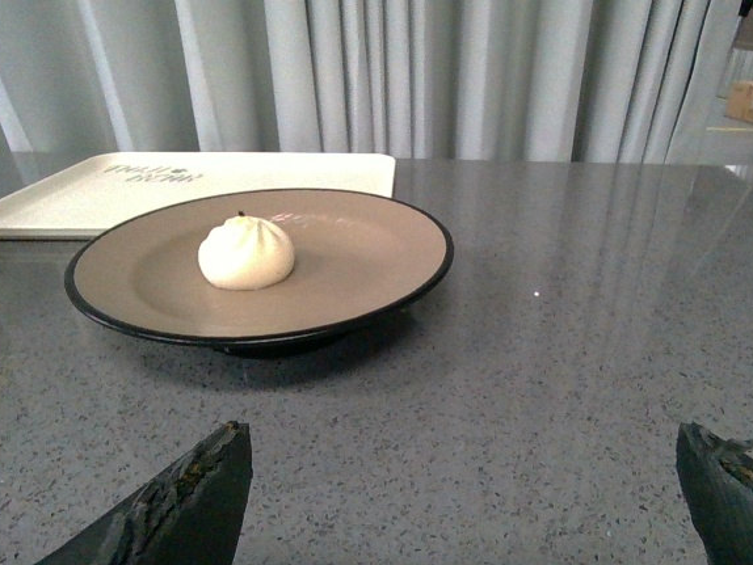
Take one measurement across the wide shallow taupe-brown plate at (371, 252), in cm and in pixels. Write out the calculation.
True size: about 21.3 cm
Opposite edges: (65, 285), (451, 253)
Size in pixels = sqrt((451 - 65)^2 + (285 - 253)^2) = 387 px
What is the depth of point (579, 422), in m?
0.256
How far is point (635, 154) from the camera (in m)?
0.698
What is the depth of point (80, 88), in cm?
71.8
